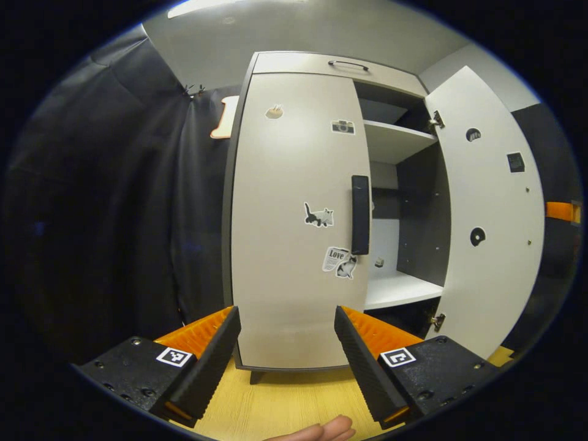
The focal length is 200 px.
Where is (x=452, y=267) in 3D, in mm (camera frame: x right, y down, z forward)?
(374, 122, 335)

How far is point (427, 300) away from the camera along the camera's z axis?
1.314 feet

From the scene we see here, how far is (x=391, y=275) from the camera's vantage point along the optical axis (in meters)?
0.568

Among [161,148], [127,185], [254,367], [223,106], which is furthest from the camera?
[223,106]

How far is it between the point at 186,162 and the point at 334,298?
0.838m

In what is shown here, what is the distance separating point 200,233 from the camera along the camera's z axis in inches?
29.65

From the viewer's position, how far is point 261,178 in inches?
13.13

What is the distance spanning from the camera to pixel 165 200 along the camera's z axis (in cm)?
69.4

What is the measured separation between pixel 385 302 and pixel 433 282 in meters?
0.199

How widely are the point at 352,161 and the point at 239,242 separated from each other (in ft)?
0.869

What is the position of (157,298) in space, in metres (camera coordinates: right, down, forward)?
(-0.543, 0.352, 0.580)

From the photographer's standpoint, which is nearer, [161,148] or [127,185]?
[127,185]

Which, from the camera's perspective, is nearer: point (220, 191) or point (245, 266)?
point (245, 266)

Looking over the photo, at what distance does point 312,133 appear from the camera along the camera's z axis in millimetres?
340

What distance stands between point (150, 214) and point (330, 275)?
68.3 centimetres

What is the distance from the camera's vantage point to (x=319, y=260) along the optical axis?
33.5 centimetres

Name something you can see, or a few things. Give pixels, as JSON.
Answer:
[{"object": "cabinet", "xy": [326, 64]}]

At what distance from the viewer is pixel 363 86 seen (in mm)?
385
